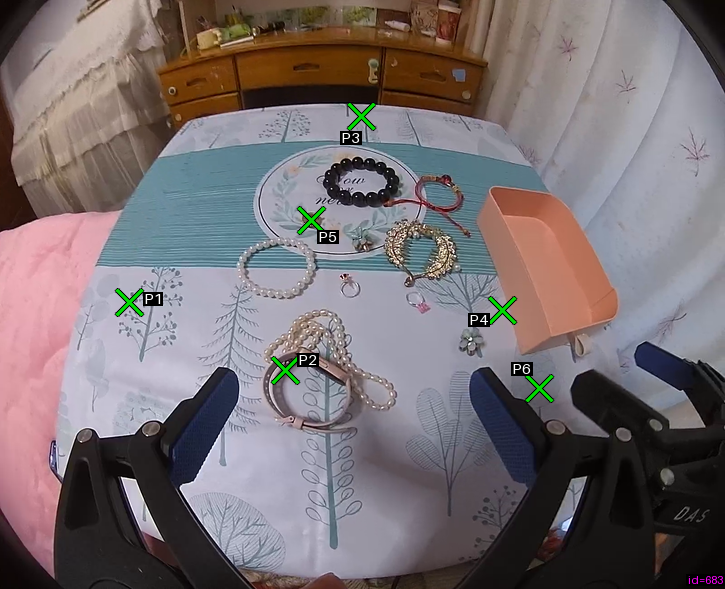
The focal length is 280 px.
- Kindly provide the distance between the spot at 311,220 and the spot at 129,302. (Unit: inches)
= 9.0
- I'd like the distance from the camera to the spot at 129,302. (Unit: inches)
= 9.2
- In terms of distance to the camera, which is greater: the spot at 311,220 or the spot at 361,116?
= spot at 361,116
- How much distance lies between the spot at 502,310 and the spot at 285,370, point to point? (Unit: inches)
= 8.3
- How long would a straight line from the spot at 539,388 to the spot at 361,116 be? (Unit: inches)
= 19.0
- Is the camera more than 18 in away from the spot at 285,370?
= no
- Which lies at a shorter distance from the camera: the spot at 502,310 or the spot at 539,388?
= spot at 539,388
